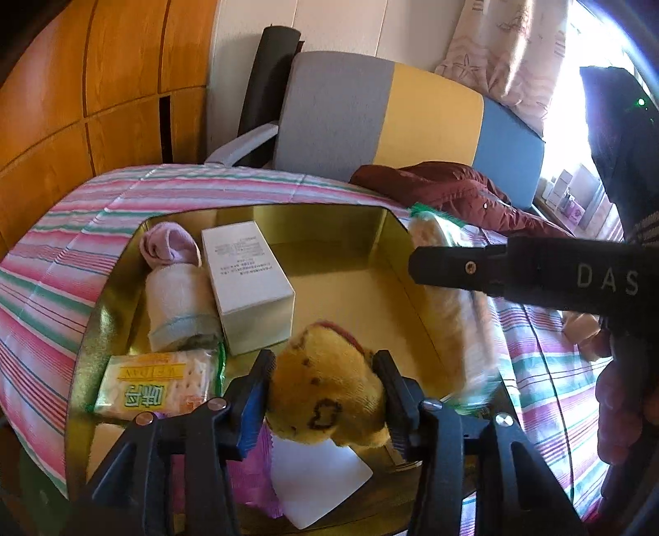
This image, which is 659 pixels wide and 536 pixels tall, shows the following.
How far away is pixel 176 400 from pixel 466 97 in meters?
1.141

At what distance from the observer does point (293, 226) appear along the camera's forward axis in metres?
0.270

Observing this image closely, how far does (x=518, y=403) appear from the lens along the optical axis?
0.591 feet

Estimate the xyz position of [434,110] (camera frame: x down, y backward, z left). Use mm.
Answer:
(-649, -695, -403)

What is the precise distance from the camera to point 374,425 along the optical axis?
80 mm

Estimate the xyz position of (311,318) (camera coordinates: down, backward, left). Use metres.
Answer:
(0.026, -0.219, 0.011)

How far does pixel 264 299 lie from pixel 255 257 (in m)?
0.041

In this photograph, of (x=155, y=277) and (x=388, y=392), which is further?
(x=155, y=277)

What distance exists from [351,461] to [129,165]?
1040 millimetres

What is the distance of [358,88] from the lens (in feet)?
2.291

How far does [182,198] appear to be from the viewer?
13.20 inches

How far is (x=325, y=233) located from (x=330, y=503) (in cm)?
25.6

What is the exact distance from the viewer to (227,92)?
92.9 cm

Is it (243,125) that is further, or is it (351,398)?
(243,125)

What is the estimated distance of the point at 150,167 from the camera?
425mm

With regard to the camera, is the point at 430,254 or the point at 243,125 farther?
the point at 243,125

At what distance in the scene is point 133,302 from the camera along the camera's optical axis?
18.8cm
